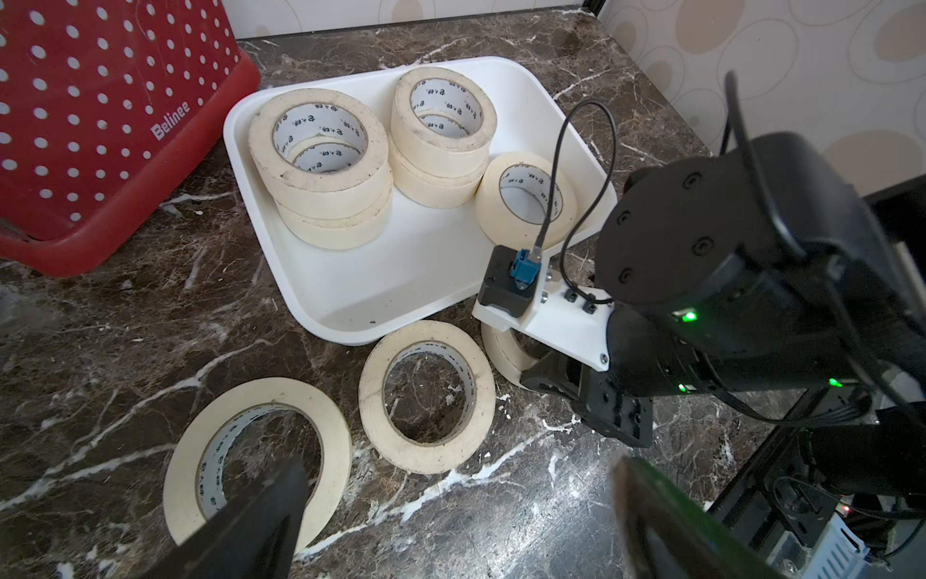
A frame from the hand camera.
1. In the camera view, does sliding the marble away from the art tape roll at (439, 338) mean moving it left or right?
left
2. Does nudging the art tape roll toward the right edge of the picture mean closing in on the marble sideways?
no
